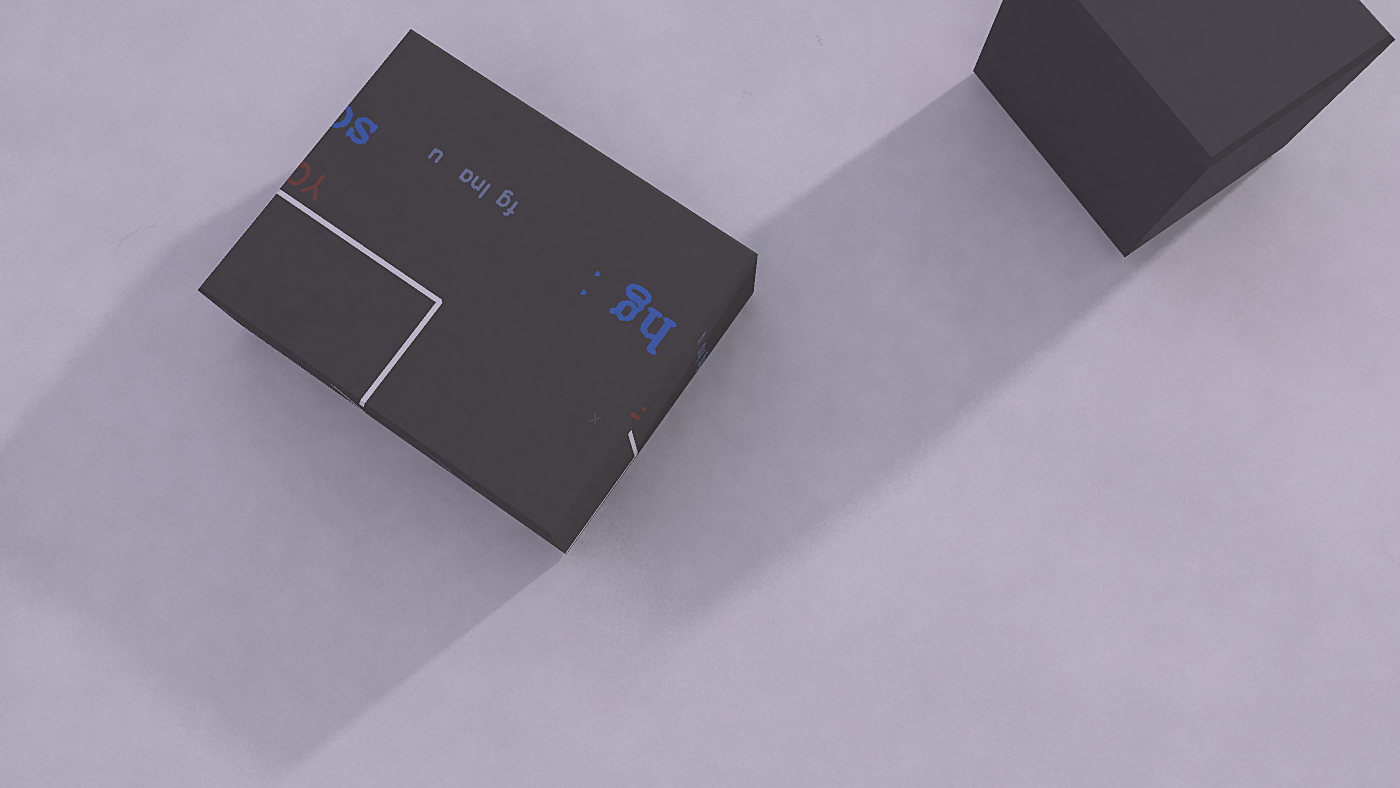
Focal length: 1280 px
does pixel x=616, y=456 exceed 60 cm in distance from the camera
no
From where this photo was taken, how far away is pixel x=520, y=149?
26.3 cm
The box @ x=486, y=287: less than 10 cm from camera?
no
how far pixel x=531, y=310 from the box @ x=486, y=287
1.0 cm
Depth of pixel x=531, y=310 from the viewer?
25.5 cm
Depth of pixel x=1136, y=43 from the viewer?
24.1 cm
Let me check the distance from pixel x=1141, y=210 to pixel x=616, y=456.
11.9 cm
